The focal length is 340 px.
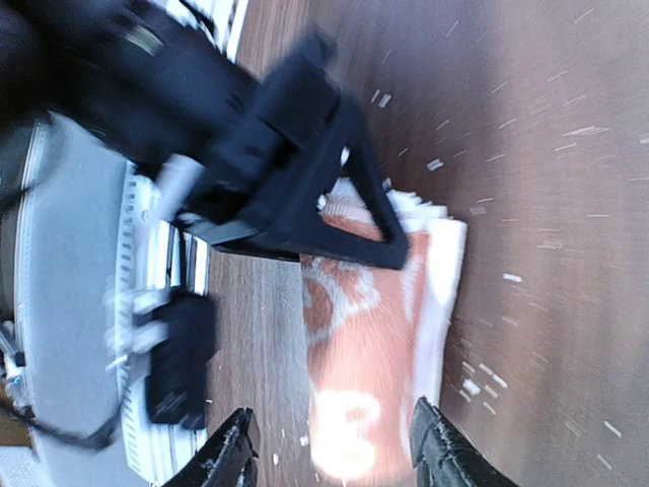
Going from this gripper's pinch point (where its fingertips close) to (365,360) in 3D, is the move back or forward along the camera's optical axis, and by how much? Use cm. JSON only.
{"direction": "forward", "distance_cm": 4.4}

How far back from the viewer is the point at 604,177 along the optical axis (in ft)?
0.466

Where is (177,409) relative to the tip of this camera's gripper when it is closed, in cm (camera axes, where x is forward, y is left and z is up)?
(0.5, 5.2, -0.1)

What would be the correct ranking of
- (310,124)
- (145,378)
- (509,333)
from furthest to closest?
(509,333) > (310,124) > (145,378)

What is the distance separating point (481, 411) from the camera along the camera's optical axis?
161 millimetres

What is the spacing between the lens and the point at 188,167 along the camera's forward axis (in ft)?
0.341

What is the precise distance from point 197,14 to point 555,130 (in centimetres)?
33.5

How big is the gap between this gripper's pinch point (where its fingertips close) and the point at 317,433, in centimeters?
5.2

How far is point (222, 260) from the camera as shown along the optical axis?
23.8cm

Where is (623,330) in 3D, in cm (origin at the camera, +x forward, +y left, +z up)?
(13.2, -15.6, -4.7)

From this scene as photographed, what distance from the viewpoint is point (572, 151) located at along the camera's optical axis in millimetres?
150

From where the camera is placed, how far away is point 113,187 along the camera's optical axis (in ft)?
1.008

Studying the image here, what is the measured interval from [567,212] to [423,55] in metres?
0.127

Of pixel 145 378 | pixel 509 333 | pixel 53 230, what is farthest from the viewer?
pixel 53 230

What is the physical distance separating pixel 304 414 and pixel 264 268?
10.0 centimetres

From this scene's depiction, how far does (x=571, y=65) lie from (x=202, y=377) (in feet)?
0.795

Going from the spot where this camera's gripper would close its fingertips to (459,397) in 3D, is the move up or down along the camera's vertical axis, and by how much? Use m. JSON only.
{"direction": "down", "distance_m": 0.031}

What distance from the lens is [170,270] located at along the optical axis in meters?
0.261

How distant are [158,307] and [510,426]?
0.598 ft

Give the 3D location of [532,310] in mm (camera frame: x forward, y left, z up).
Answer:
(155, -106, -36)

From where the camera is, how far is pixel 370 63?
0.202 m

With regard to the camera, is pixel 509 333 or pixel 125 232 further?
pixel 125 232

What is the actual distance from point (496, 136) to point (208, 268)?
0.694 ft

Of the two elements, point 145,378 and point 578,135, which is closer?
point 145,378

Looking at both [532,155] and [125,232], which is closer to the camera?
[532,155]

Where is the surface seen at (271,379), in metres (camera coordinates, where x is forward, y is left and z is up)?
(0.216, 0.039, -0.093)

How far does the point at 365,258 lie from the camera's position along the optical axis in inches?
5.66
